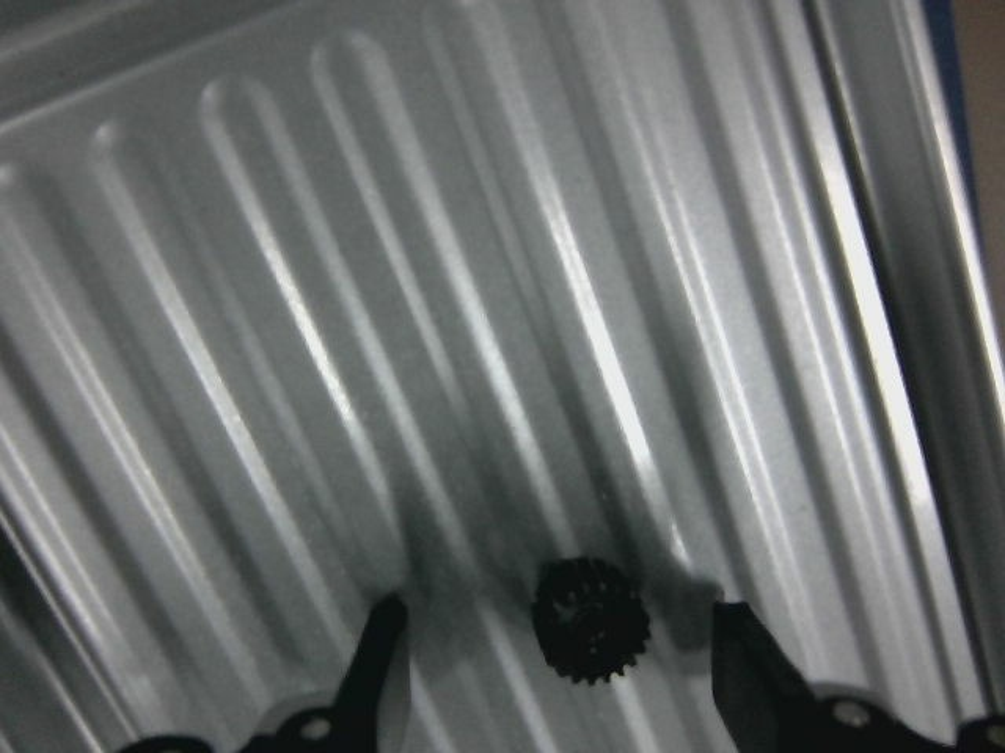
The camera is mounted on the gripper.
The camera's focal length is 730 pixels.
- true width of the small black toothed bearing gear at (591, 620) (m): 0.022
